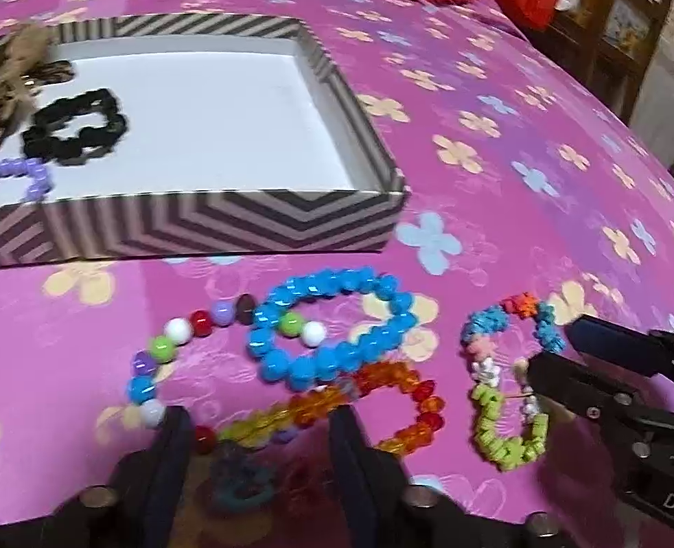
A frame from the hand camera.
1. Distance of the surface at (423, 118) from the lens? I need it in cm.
about 30.6 cm
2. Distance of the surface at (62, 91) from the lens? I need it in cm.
about 23.1 cm
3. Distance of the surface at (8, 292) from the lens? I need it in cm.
about 13.7 cm
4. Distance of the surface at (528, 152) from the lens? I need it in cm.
about 32.6 cm
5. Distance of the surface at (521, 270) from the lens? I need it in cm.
about 22.2 cm
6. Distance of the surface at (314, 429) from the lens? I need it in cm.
about 13.9 cm
